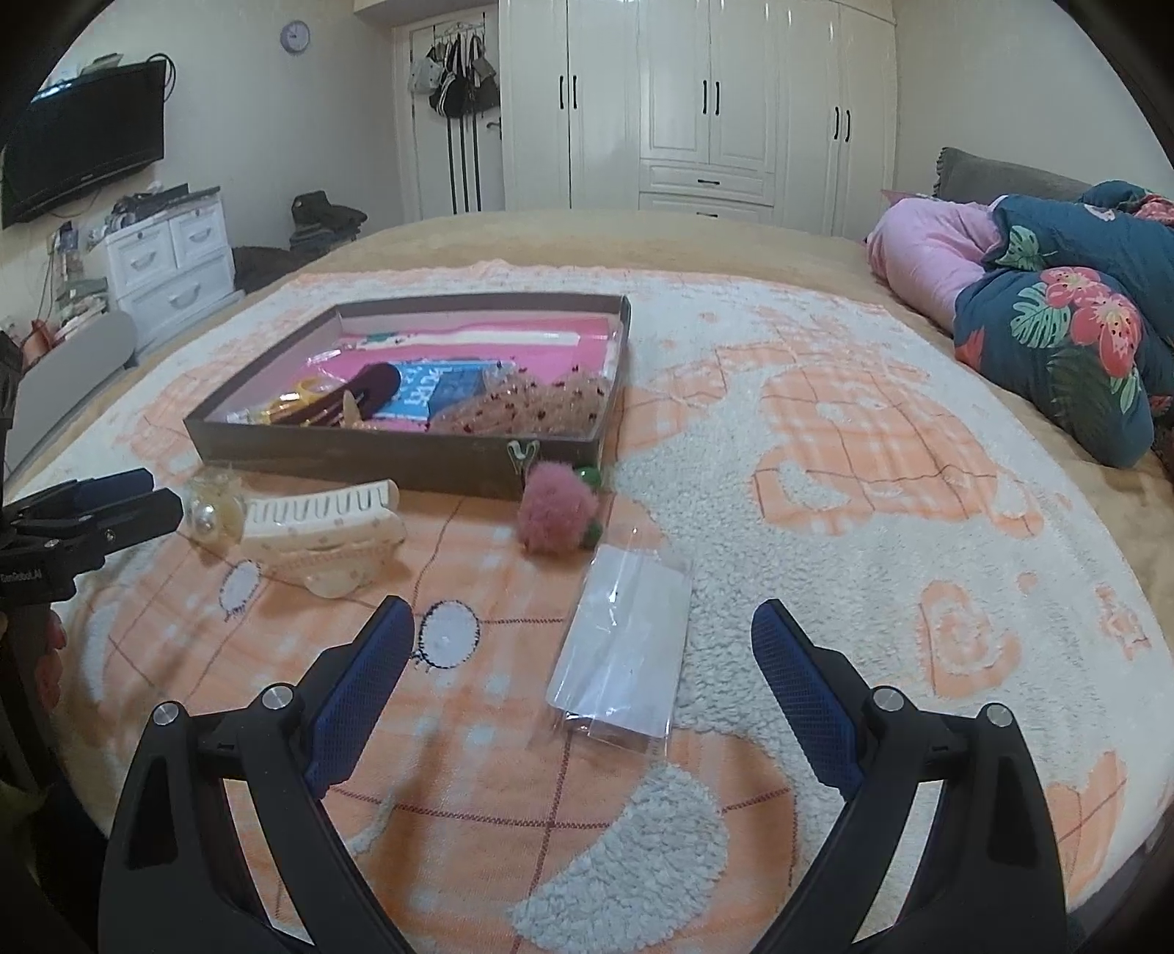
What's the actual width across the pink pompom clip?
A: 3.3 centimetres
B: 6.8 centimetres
A
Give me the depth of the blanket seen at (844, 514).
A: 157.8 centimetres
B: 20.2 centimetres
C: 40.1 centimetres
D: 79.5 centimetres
B
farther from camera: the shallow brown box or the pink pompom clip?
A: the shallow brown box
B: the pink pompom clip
A
